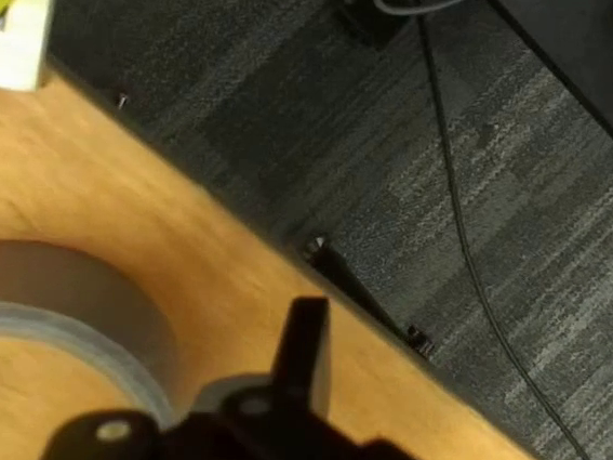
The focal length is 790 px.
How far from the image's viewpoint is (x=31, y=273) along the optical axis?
19.9 centimetres

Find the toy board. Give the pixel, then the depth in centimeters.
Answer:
[23,56], 19.9 centimeters

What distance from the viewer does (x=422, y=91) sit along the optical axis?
116.1cm

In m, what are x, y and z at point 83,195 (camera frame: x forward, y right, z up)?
(0.221, -0.059, 0.009)

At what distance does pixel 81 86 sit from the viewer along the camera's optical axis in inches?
8.63

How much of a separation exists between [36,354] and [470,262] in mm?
1080

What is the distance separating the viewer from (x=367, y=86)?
1.145m

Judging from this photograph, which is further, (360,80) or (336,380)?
(360,80)

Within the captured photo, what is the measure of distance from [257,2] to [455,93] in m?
0.319

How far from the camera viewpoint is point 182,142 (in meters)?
1.125

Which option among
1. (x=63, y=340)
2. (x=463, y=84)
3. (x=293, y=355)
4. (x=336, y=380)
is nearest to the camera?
(x=293, y=355)

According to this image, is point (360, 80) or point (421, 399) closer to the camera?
point (421, 399)

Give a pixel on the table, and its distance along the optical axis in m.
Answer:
[122, 197], 0.223 m

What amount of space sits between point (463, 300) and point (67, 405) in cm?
108.9

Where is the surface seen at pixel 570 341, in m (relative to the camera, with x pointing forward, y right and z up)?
(1.332, 0.456, -0.193)

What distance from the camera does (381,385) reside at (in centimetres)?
25.1

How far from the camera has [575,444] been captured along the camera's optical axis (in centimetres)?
139.4

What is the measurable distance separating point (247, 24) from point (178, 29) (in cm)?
9.0

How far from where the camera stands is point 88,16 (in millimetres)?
1059
